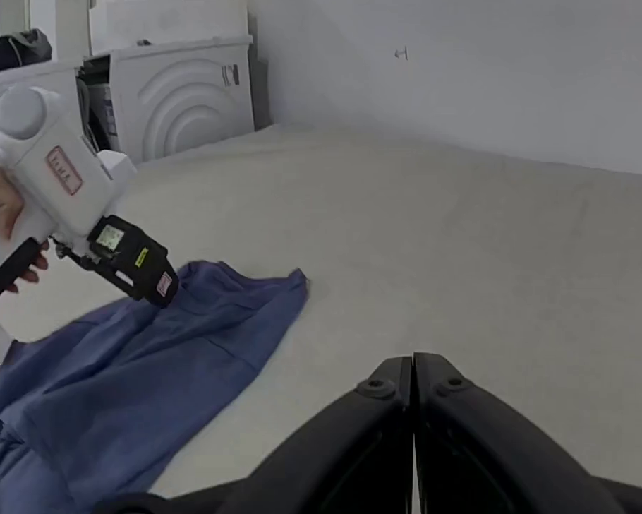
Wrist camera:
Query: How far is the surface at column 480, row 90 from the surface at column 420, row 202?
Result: I'd say 53.7 cm.
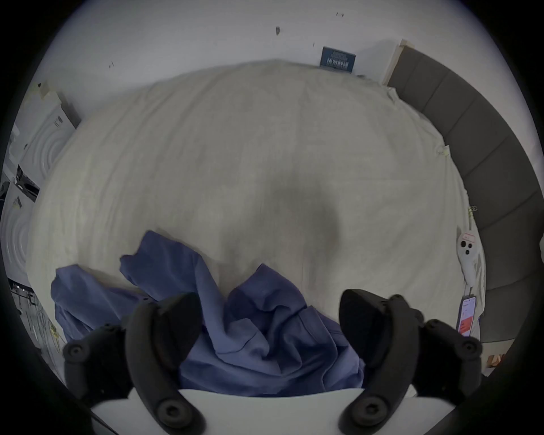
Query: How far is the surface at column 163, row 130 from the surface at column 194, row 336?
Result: I'd say 39.1 cm.
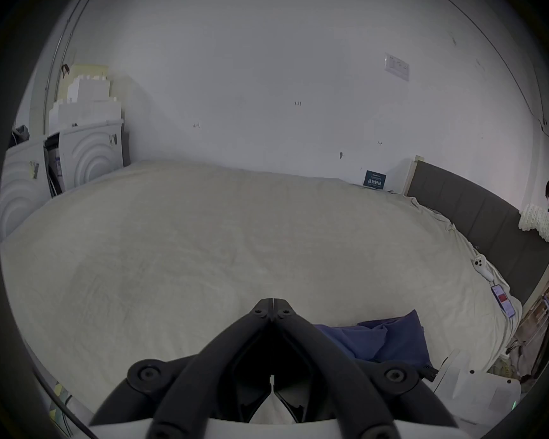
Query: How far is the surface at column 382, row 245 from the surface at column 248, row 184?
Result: I'd say 58.4 cm.
